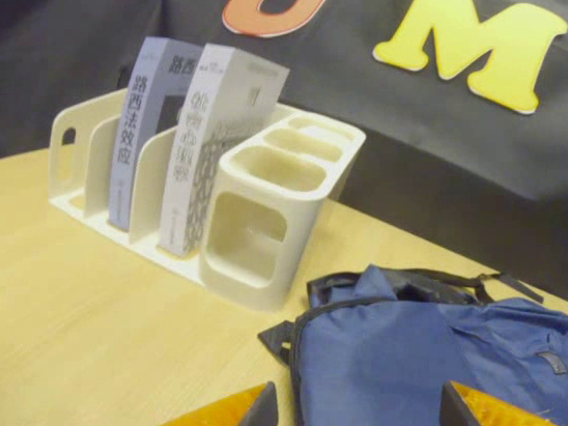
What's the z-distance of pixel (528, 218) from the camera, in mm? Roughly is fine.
553
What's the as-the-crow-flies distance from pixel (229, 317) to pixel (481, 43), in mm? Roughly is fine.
718
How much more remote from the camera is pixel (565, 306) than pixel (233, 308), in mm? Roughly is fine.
199
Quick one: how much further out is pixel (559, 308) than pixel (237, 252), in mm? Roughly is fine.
162
